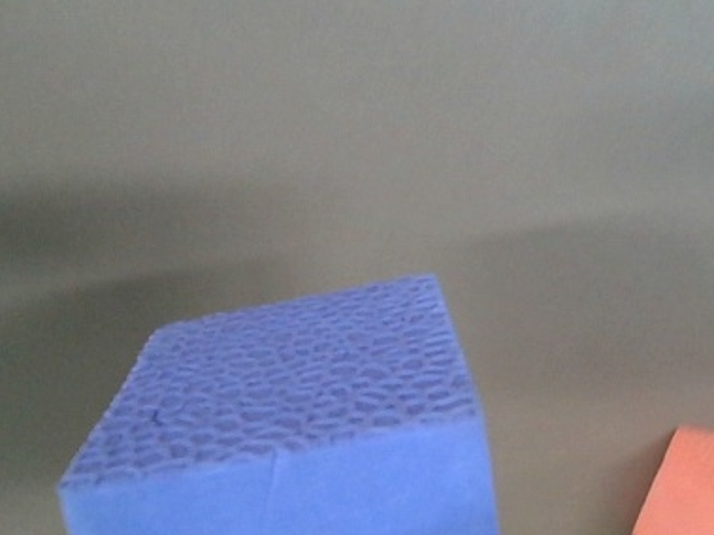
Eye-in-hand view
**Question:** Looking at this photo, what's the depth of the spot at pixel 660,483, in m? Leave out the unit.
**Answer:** 0.326

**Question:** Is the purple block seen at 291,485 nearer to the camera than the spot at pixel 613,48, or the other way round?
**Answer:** purple block seen at 291,485

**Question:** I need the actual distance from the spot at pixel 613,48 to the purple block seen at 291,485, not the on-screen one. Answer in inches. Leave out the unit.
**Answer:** 9.2

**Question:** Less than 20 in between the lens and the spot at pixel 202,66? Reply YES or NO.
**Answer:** YES.

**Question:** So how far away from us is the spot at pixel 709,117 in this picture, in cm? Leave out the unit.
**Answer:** 28.3

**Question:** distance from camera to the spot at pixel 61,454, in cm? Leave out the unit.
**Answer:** 32.8

